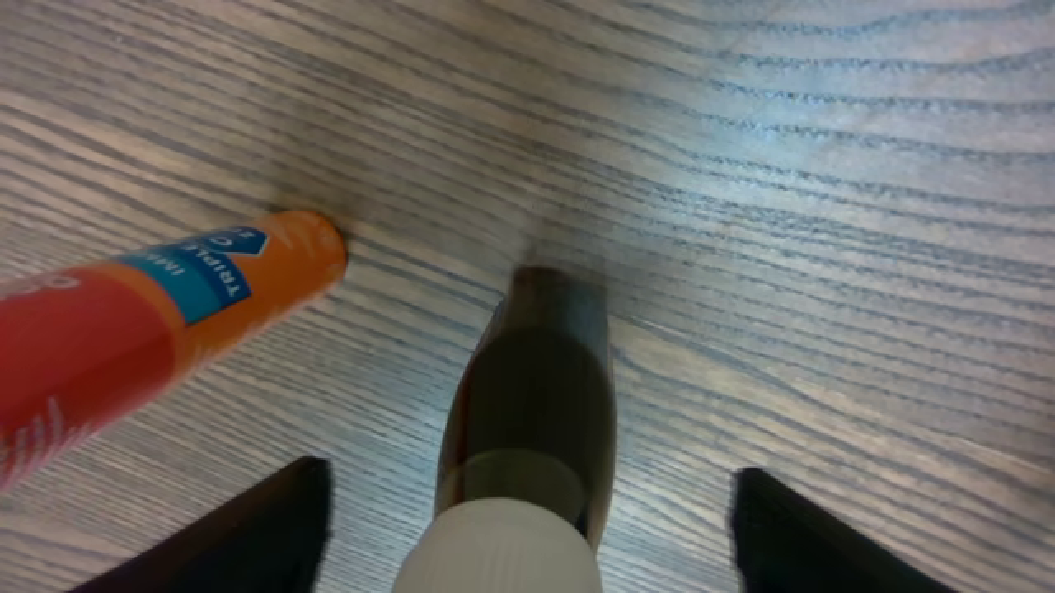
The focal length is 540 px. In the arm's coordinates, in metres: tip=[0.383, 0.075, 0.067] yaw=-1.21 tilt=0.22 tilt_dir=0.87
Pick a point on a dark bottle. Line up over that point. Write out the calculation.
Dark bottle: pixel (529, 437)
Going straight down, the gripper lands at: (553, 345)
Offset right in the picture ≈ 0.002 m
Offset up in the picture ≈ 0.013 m (as if seen from straight overhead; perspective puts the point's pixel below the landing spot)
Picture right, in the arm's axes = (cos(yaw), sin(yaw)) = (cos(-1.21), sin(-1.21)) = (0.353, -0.936)
Picture up, in the arm's axes = (-sin(yaw), cos(yaw)) = (0.936, 0.353)
Move = offset right × picture right + offset up × picture up = 0.002 × (0.353, -0.936) + 0.013 × (0.936, 0.353) = (0.013, 0.003) m
New position = tip + move = (0.383, 0.075) + (0.013, 0.003) = (0.396, 0.078) m
Length of the move = √(0.013² + 0.003²) = 0.013 m
Already lined up (within 0.02 m)? 0.013 < 0.02, so yes
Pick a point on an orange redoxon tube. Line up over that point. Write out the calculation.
Orange redoxon tube: pixel (119, 322)
Going straight down, the gripper lands at: (553, 345)
Offset right in the picture ≈ -0.068 m
Offset up in the picture ≈ 0.030 m
Picture right, in the arm's axes = (cos(yaw), sin(yaw)) = (cos(-1.21), sin(-1.21)) = (0.353, -0.936)
Picture up, in the arm's axes = (-sin(yaw), cos(yaw)) = (0.936, 0.353)
Move = offset right × picture right + offset up × picture up = -0.068 × (0.353, -0.936) + 0.030 × (0.936, 0.353) = (0.004, 0.074) m
New position = tip + move = (0.383, 0.075) + (0.004, 0.074) = (0.387, 0.149) m
Length of the move = √(0.004² + 0.074²) = 0.074 m
Already lined up (within 0.02 m)? 0.074 ≥ 0.02, so no
